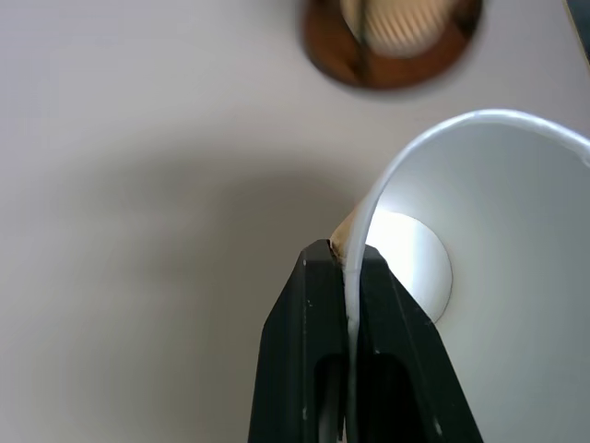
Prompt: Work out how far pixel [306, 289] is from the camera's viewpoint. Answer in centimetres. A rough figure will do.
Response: 7 centimetres

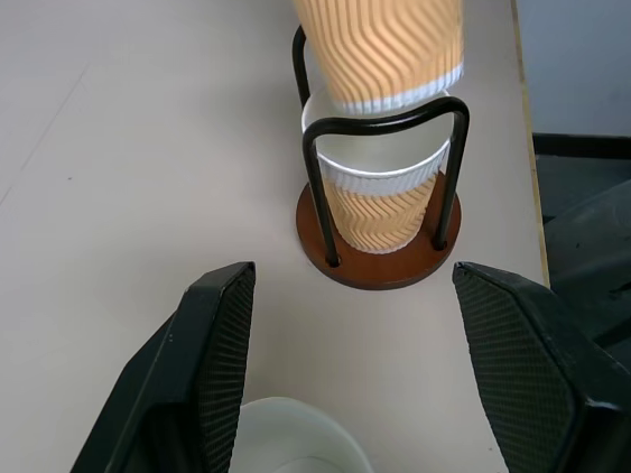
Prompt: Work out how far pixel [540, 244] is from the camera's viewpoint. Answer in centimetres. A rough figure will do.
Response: 27 centimetres

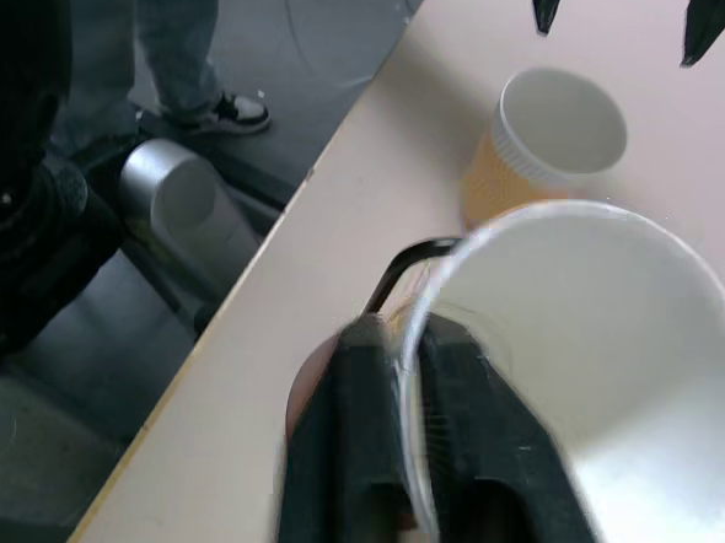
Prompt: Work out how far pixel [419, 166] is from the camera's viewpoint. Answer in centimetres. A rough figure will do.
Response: 33 centimetres

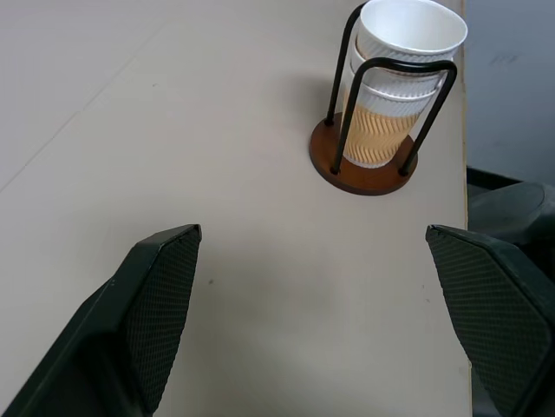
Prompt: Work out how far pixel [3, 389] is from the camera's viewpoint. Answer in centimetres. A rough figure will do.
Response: 21 centimetres

